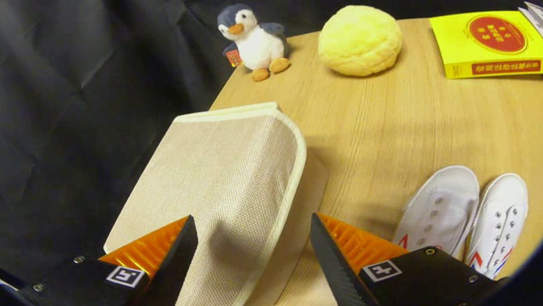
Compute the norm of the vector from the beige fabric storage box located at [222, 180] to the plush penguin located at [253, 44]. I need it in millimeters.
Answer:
434 mm
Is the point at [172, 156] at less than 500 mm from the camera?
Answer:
Yes
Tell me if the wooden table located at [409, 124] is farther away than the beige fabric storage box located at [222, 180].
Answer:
Yes
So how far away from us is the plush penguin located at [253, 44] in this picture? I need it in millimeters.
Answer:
487 mm
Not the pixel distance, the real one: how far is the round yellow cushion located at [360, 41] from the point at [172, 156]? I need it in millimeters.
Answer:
356 mm
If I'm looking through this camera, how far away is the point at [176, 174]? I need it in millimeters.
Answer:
238 mm
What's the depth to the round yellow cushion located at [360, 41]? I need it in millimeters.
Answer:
321 mm
